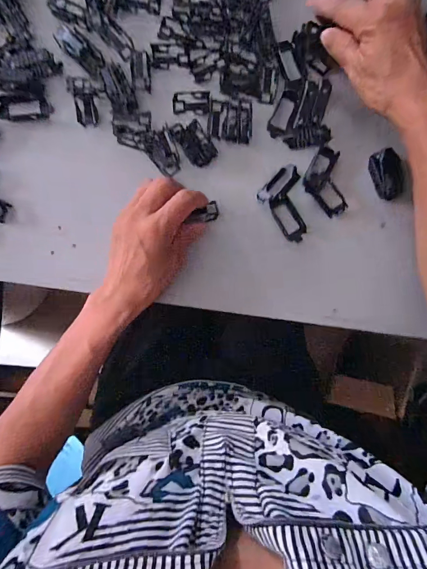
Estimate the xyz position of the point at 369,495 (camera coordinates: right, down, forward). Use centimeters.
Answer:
(9.9, 13.4, 20.0)

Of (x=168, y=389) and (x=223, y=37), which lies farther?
(x=168, y=389)

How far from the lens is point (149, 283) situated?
28.4cm

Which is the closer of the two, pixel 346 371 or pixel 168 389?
pixel 168 389

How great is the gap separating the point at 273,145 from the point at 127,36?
0.602 feet

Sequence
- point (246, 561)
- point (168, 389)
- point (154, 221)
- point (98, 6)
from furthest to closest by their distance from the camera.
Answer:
point (168, 389)
point (98, 6)
point (154, 221)
point (246, 561)

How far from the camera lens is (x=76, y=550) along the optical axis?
181 millimetres

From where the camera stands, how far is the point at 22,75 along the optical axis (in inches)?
12.43

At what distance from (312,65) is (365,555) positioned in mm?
408

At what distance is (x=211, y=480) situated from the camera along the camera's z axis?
0.747 feet

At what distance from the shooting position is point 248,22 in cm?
31.5

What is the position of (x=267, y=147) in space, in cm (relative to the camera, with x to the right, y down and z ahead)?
(5.8, -14.6, 33.5)

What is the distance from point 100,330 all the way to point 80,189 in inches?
5.96

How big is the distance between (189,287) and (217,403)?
0.153m

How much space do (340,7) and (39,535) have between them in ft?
1.540

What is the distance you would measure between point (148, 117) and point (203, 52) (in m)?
0.089

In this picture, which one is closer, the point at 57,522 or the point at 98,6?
the point at 57,522

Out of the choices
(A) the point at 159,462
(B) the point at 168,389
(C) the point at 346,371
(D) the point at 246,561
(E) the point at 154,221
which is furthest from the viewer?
(C) the point at 346,371

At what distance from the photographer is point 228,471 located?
0.234 meters

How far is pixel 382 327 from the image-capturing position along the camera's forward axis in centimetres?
33.5

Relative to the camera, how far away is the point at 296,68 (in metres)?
0.330

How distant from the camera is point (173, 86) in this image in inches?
12.85

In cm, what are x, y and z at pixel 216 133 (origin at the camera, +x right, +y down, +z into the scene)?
(0.3, -15.9, 33.2)
